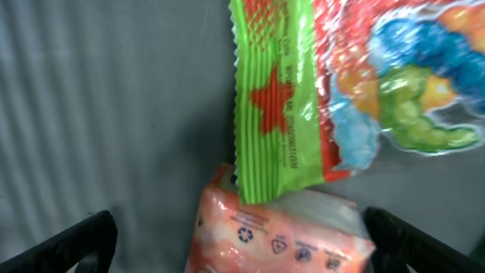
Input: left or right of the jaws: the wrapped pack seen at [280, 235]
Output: Right, judging by the image.
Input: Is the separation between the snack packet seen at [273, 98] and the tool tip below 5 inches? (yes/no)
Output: Yes.
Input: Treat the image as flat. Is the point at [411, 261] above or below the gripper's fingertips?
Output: The point at [411, 261] appears below the gripper's fingertips in the image.
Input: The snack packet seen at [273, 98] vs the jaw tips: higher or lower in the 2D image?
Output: The snack packet seen at [273, 98] is higher in the 2D image.
